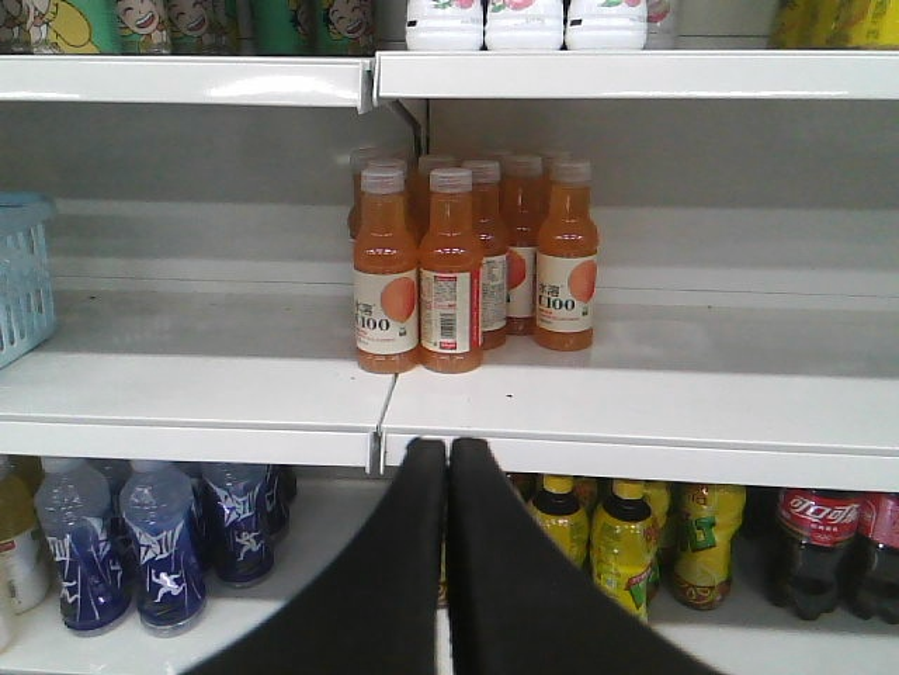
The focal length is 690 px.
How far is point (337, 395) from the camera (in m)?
0.648
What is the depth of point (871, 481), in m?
0.559
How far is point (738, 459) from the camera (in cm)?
56.6
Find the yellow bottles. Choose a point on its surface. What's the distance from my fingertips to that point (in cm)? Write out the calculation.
Where the fingertips would meet: at (445, 491), depth ≈ 12.0 cm
Yellow bottles: at (627, 543), depth ≈ 68.2 cm
Ahead = object depth - fingertip depth = 68.2 - 12.0 = 56.2 cm
Right of the fingertips ≈ 17.7 cm
Down from the fingertips ≈ 19.0 cm
Total distance = √(ahead² + right² + down²) = √(56.2² + 17.7² + 19.0²) = 61.9 cm
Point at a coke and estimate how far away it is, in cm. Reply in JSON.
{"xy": [812, 519], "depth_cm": 73.5}
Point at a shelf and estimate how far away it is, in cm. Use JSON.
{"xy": [632, 409], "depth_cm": 62.4}
